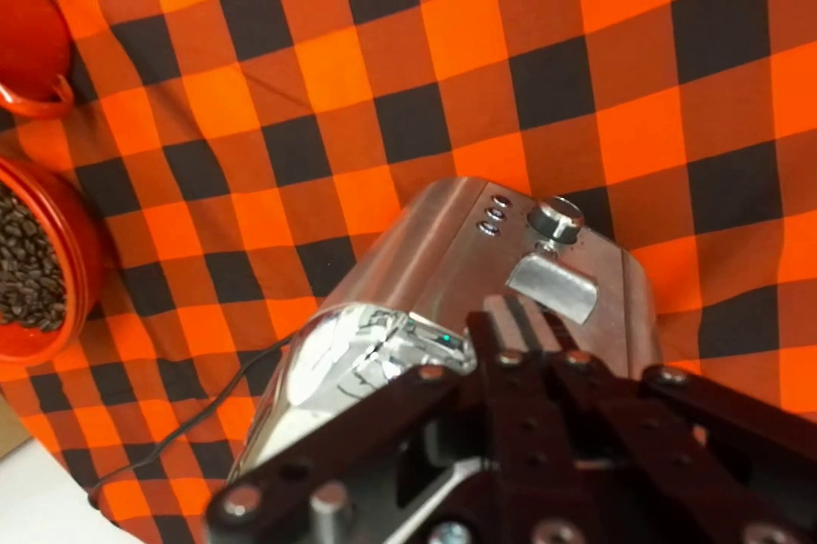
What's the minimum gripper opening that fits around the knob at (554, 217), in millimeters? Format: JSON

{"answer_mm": 25}

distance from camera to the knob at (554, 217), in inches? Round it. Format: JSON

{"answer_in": 11}

